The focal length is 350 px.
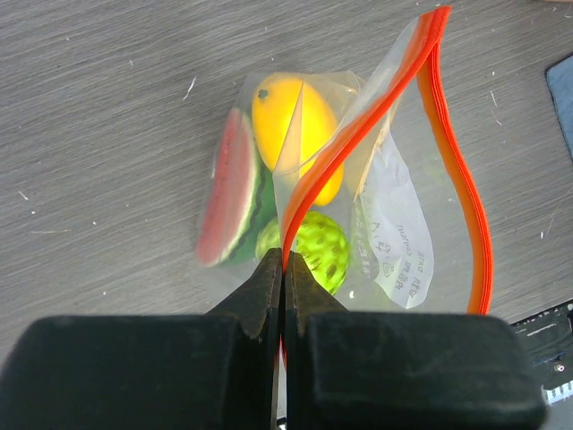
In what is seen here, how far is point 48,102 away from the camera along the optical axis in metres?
0.316

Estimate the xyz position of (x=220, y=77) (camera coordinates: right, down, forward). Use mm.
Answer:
(-62, -131, 330)

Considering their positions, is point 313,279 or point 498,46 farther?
point 498,46

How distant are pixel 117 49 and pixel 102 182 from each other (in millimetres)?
122

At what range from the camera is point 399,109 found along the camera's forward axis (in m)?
0.357

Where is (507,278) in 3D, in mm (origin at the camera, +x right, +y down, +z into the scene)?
(261, 73, 412)

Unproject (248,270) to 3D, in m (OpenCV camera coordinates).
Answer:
(-0.040, 0.057, 0.370)

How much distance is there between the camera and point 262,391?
6.4 cm

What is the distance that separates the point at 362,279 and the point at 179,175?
222 mm

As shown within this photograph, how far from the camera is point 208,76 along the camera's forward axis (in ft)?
1.078

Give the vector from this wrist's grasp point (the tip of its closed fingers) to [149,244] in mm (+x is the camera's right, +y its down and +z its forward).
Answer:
(-136, 10, 202)

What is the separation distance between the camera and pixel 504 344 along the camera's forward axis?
0.109 feet

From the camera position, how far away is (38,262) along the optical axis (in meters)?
0.341

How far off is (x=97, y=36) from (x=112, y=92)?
1.93 inches

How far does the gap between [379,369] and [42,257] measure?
0.398 m

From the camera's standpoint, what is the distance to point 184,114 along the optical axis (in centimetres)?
33.2

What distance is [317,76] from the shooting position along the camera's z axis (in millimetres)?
337

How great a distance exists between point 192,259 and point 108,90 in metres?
0.178

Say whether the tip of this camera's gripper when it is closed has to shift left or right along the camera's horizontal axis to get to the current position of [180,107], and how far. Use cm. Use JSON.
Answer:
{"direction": "left", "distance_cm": 9.8}

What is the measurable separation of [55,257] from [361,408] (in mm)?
392

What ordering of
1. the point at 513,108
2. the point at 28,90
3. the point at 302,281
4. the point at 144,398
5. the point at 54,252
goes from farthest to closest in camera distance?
the point at 513,108 → the point at 54,252 → the point at 28,90 → the point at 302,281 → the point at 144,398

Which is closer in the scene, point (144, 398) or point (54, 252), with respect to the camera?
point (144, 398)

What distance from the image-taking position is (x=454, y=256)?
0.397m

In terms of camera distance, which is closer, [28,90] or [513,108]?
[28,90]

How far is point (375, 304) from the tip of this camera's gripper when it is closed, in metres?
0.279

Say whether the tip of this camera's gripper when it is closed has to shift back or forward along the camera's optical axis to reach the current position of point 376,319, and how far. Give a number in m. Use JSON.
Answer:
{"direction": "back", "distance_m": 0.115}

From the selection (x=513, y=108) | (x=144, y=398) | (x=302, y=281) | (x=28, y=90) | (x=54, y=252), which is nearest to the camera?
(x=144, y=398)
